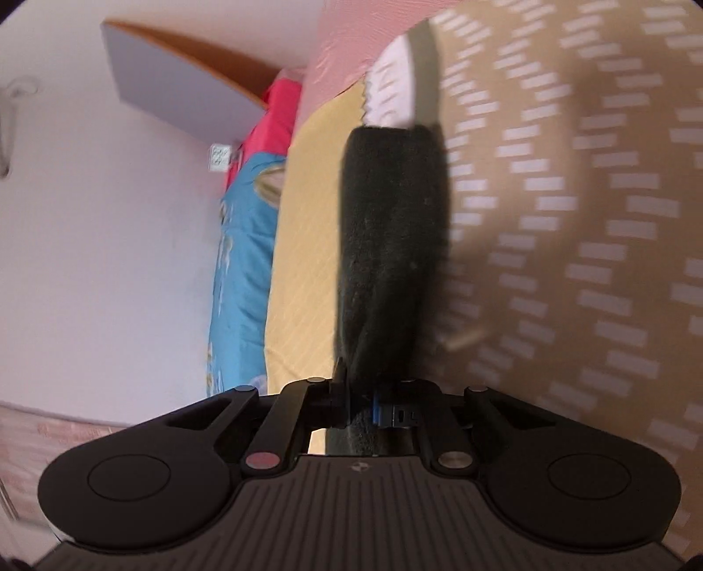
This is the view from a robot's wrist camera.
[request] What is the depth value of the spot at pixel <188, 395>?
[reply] around 136.5 centimetres
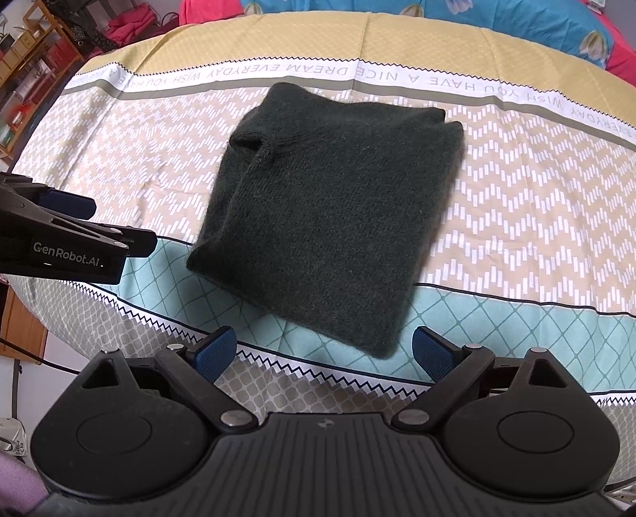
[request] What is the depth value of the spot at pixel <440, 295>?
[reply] around 23.7 centimetres
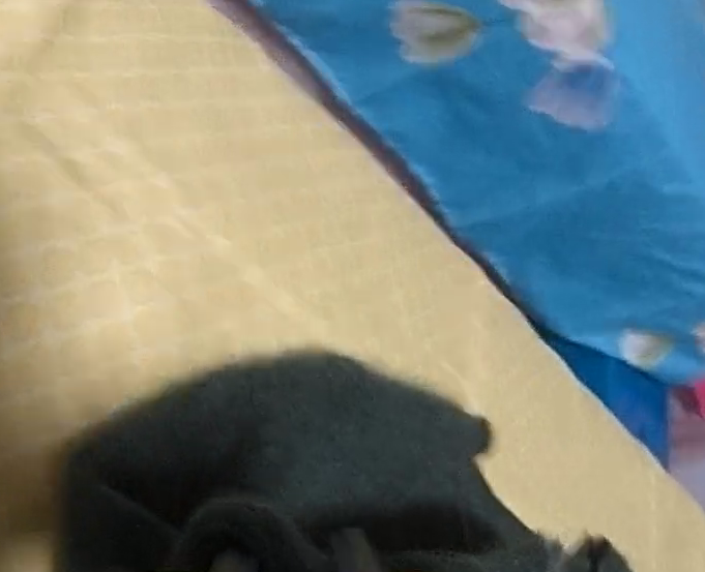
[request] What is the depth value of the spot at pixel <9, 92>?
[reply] around 18.4 centimetres
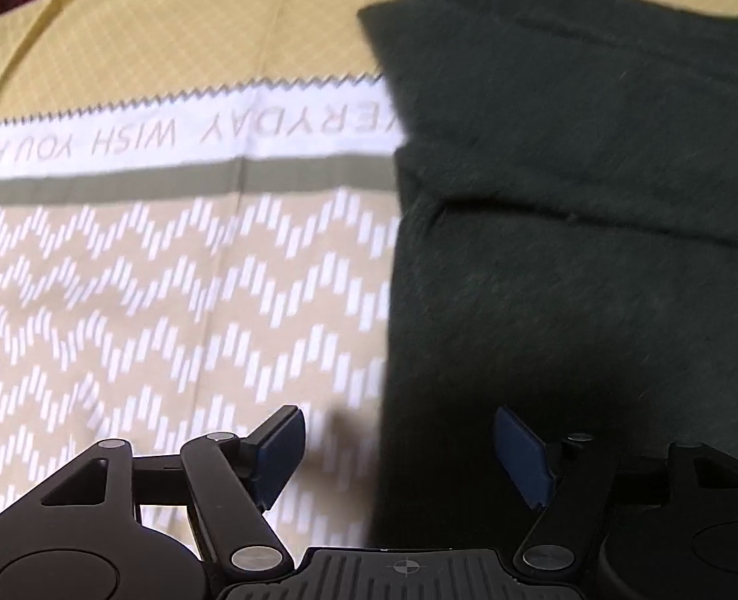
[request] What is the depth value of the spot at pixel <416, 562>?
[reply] around 6.3 centimetres
